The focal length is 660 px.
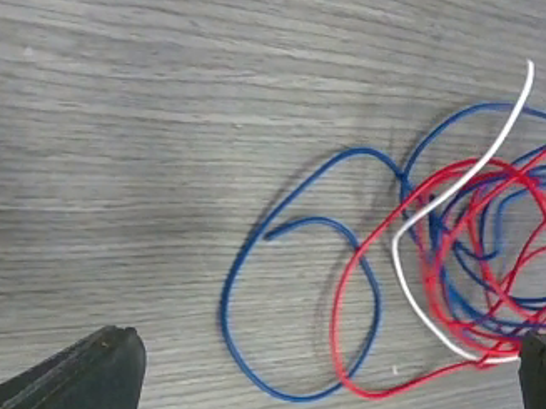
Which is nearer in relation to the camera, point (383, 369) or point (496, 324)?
point (383, 369)

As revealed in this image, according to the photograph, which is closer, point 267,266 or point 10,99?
point 10,99

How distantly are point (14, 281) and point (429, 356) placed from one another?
6.01 inches

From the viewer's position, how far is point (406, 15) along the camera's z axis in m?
0.218

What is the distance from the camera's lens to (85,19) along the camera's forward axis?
6.80 inches

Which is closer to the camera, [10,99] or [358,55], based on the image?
[10,99]

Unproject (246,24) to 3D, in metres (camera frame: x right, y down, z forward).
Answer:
(-0.007, -0.051, 0.193)

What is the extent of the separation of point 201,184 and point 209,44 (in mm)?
39

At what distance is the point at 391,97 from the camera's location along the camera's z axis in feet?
0.722

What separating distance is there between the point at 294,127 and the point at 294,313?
0.197 ft

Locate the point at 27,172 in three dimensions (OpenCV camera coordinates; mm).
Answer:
(-61, -8, 172)

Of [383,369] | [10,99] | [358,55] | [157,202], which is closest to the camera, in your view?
[10,99]

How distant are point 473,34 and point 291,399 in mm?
144

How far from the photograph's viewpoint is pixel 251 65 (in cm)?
19.5

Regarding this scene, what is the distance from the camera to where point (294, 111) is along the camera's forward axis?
0.204 meters

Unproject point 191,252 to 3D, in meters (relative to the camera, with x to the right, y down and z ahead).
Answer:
(-0.024, 0.014, 0.195)

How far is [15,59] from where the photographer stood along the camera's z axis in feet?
0.547

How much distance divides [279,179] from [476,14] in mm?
96

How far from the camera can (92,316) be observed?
0.184 meters

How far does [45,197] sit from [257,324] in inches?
2.95

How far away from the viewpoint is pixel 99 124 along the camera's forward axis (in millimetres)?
178

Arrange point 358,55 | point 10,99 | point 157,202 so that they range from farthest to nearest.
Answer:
point 358,55
point 157,202
point 10,99

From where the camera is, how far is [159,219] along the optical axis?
189mm
